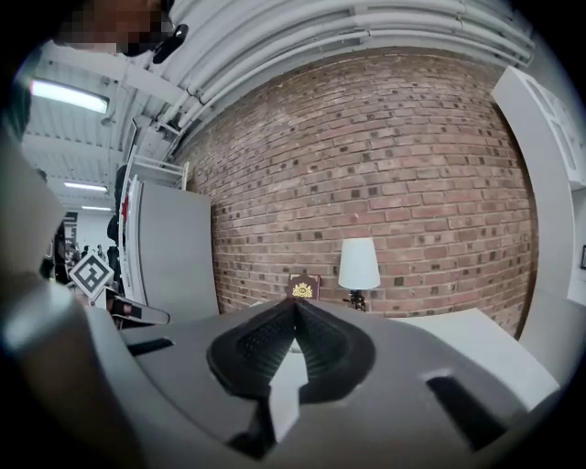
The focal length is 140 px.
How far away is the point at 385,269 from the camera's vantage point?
530 mm

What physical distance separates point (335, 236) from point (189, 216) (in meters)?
0.922

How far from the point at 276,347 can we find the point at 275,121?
1.113 metres

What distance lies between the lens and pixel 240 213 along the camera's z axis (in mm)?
911

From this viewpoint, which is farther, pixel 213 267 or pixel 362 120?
pixel 213 267

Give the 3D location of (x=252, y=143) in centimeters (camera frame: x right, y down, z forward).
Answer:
(-29.7, -63.7, 88.6)

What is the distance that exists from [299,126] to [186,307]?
134.6cm

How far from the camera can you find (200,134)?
4.323 ft

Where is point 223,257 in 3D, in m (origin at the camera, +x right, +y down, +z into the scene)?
(-0.533, 0.206, 0.989)

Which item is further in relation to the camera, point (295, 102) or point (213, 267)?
point (213, 267)

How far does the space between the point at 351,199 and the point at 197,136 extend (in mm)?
1962

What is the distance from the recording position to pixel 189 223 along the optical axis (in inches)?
31.71

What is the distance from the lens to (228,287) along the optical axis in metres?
0.969

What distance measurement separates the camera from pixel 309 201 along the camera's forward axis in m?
0.695

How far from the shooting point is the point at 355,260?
0.453 m

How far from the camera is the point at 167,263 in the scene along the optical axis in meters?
0.641

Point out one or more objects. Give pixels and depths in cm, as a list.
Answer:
- brick wall (265,229): 81.1 cm

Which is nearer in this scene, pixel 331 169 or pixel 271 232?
pixel 331 169
